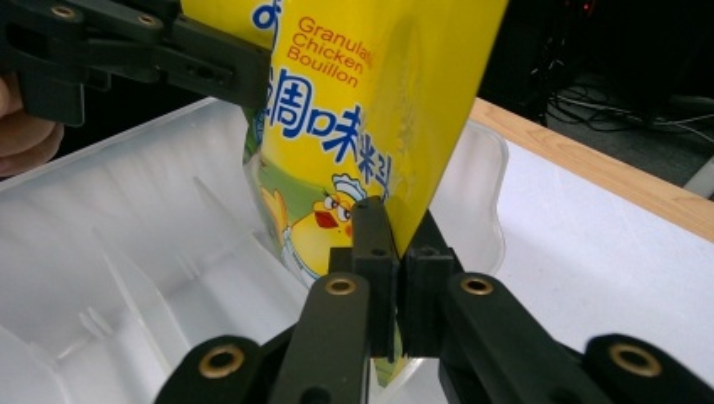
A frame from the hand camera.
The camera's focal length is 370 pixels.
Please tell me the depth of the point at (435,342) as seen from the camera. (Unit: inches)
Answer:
3.1 inches
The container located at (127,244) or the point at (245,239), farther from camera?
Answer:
The point at (245,239)
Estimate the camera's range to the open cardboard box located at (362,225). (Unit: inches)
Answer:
Not visible
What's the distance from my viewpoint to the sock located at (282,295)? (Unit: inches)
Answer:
Not in this picture
